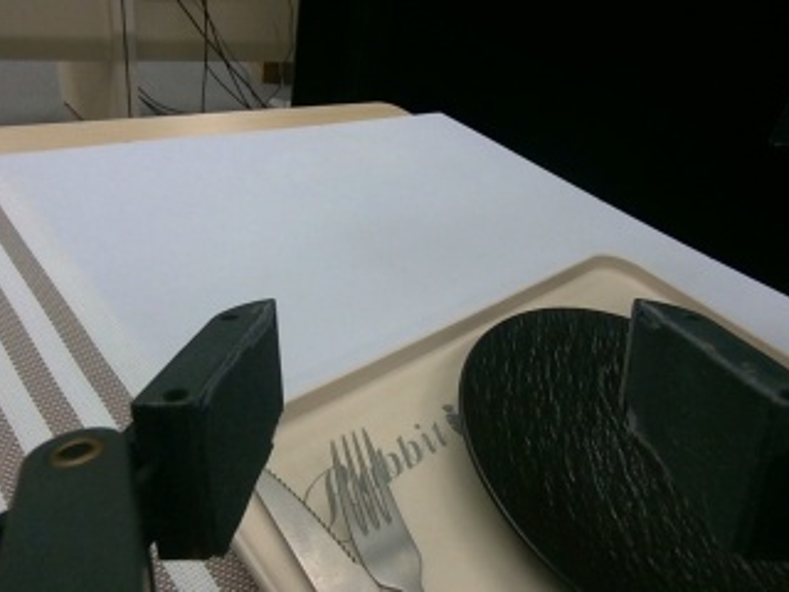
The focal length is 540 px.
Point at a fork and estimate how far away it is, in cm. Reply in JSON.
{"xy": [385, 546], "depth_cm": 22.0}
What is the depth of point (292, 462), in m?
0.241
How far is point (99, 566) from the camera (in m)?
0.048
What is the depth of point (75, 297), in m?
0.295
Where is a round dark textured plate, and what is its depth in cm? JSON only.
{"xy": [588, 499], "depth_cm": 24.9}
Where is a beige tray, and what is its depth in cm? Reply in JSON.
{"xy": [393, 400], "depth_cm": 28.4}
